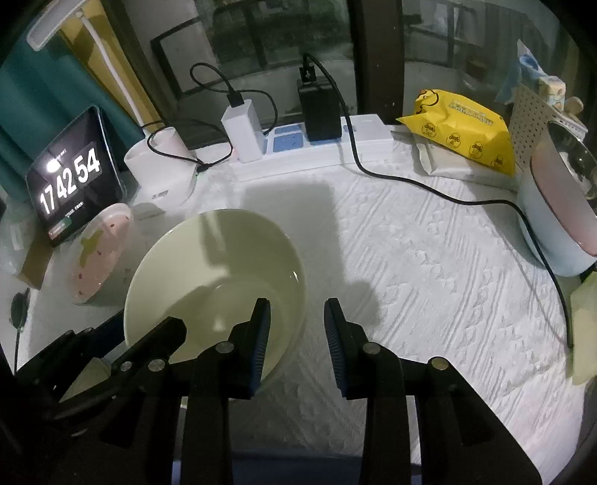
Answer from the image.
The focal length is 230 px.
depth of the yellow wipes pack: 7 inches
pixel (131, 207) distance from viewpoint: 11 inches
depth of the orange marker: not in the image
